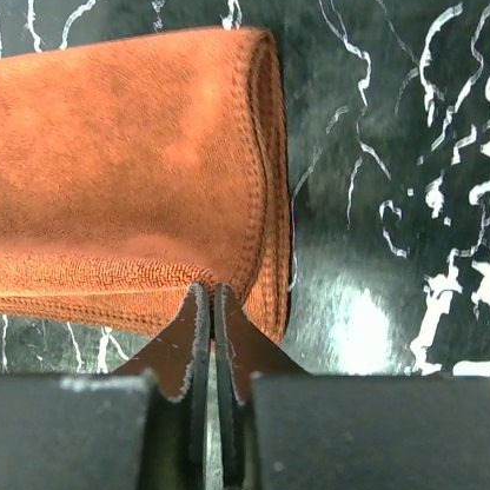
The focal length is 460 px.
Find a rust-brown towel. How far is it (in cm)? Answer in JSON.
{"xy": [75, 183], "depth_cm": 22.4}
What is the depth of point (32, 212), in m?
0.238
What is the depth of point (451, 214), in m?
0.176
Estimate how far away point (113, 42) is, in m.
0.203
